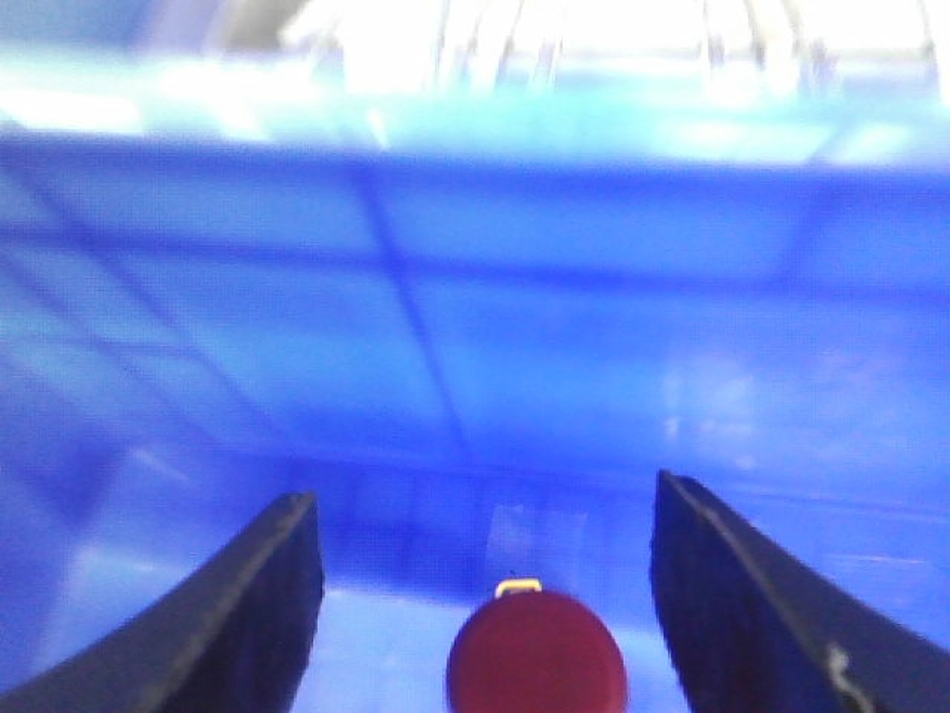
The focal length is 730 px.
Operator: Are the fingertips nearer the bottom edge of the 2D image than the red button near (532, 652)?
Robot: no
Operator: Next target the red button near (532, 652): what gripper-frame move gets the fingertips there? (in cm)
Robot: right: 1.1 centimetres / down: 5.5 centimetres / forward: 3.5 centimetres
